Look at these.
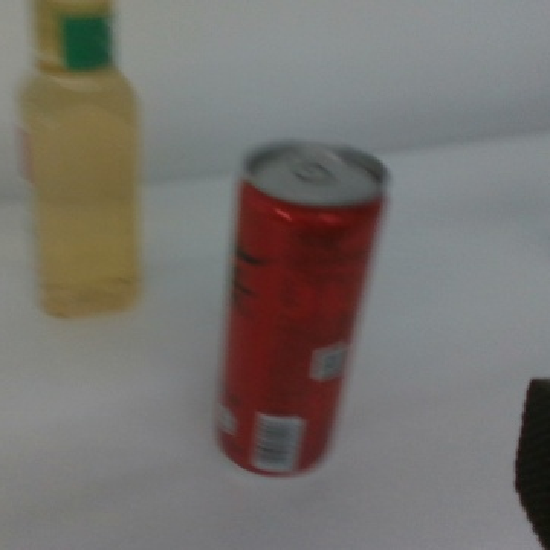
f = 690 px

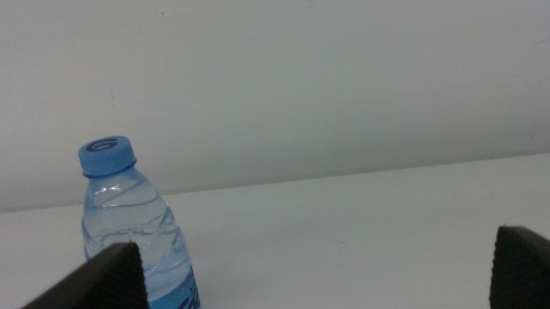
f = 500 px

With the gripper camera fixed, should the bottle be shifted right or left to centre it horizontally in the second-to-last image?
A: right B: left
A
